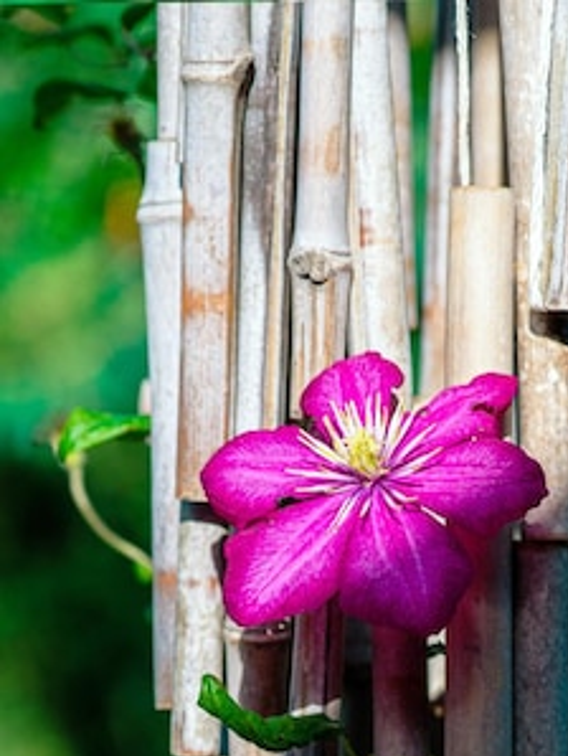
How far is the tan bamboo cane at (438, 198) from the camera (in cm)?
238.9
